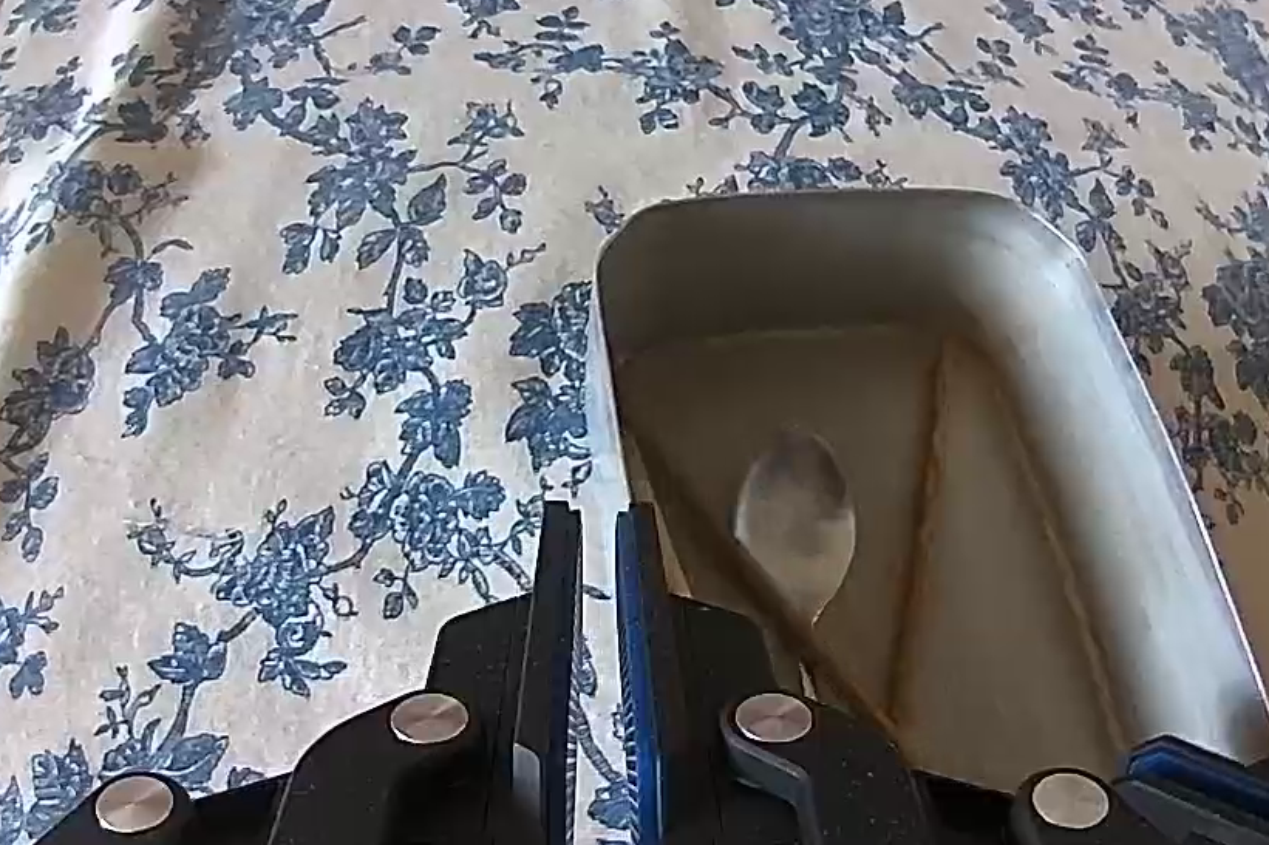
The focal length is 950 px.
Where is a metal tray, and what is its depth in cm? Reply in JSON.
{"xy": [1014, 430], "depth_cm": 24.4}
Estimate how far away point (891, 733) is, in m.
0.192
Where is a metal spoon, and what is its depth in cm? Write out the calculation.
Position in the image: (793, 505)
Endpoints: (748, 468), (849, 569)
Apparent span = √((849 − 748)² + (569 − 468)²) = 143 px
Actual span ≈ 3.5 cm
Distance from the camera = focal length × actual span / apparent span = 950 × 3.5 / 143 = 23.3 cm
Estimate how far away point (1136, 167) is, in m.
0.324
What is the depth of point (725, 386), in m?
0.248
